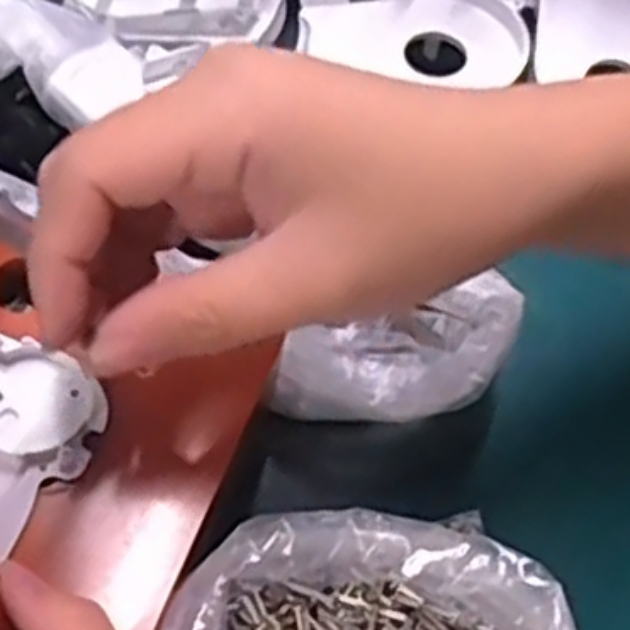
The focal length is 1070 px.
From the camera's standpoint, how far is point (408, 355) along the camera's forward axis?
1.154 feet

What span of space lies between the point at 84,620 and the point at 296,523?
0.202 ft

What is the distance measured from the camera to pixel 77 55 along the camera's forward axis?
0.385 metres

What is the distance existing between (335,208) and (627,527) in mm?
204

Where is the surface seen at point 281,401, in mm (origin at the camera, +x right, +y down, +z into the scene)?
(-11, 29, 350)

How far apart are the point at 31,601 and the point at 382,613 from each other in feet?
0.298

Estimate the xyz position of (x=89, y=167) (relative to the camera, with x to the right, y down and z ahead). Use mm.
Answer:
(-47, -30, 221)

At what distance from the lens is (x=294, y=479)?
36.0cm

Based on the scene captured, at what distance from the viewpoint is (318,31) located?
0.430 metres

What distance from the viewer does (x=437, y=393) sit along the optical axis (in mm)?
354

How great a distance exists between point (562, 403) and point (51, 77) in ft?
0.698

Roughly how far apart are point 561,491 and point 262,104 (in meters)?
0.208

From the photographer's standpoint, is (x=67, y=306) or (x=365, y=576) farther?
(x=365, y=576)

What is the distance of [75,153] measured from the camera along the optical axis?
0.725ft

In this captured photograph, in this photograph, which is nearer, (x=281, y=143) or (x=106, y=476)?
(x=281, y=143)

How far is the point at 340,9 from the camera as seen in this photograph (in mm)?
431

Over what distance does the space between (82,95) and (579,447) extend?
212mm

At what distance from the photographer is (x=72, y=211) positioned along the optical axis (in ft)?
0.735

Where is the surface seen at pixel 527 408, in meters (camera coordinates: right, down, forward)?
(0.074, 0.034, 0.385)

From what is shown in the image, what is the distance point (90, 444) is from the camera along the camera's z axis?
11.30 inches
